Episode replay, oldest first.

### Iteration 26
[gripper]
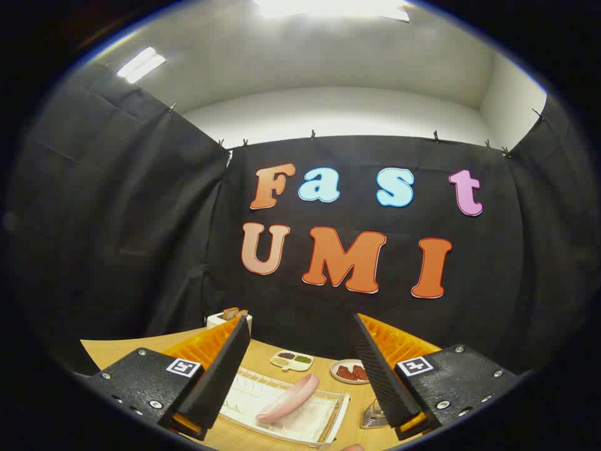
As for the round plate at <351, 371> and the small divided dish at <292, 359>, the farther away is the small divided dish.
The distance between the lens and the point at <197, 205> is 117.9 centimeters.
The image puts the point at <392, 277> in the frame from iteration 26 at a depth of 79.8 centimeters.

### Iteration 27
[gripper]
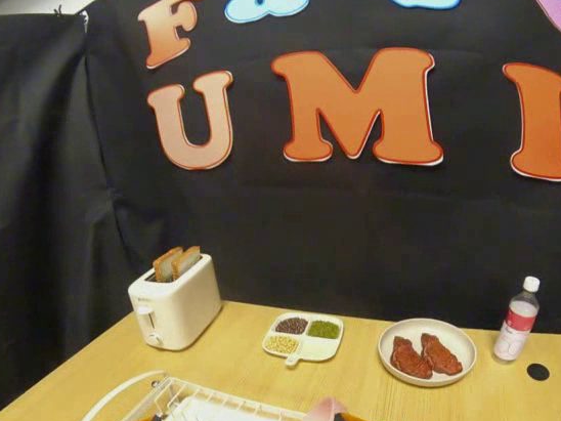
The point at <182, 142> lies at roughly 93.1 centimeters from the camera.
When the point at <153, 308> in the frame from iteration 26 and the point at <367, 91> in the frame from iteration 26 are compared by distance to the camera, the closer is the point at <153, 308> in the frame from iteration 26.
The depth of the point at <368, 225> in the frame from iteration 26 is 91.4 centimeters.
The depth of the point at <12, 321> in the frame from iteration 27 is 74.2 centimeters.
